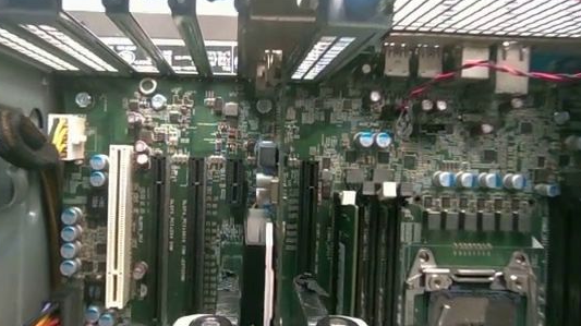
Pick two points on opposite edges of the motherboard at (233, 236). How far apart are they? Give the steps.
Real span ~ 27.3 cm
Opposite edges: (63, 255), (547, 202)
Apparent span = sqrt((547 - 63)**2 + (255 - 202)**2) = 487 px
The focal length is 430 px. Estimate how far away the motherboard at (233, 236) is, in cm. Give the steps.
Depth = focal length * real span / apparent span = 430 * 27.3 / 487 = 24.1 cm
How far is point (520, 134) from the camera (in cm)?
24.3
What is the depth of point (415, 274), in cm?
24.0
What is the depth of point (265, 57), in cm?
17.8
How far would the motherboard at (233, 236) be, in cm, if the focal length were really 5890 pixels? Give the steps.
Depth = focal length * real span / apparent span = 5890 * 27.3 / 487 = 330.2 cm
